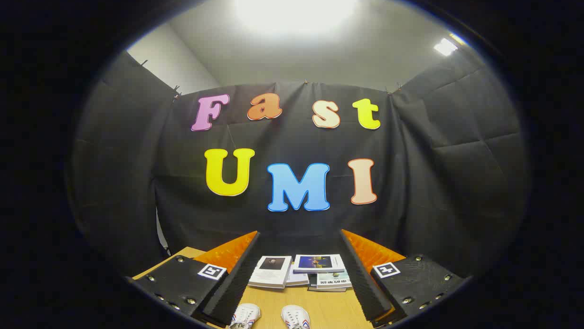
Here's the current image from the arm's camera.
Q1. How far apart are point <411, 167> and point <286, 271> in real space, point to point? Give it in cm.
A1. 94.4 cm

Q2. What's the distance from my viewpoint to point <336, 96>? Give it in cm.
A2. 104.8 cm

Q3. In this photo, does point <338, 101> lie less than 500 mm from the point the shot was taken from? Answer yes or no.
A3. No

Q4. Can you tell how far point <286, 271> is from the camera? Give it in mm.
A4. 513 mm

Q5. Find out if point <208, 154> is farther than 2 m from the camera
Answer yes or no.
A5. No

